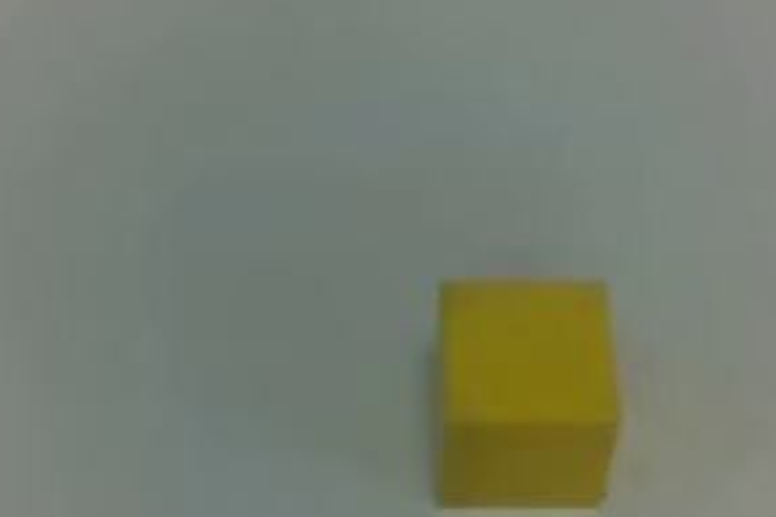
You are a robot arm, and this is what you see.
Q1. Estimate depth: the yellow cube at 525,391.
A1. 36.2 cm

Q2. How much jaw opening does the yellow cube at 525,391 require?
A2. 4.0 cm

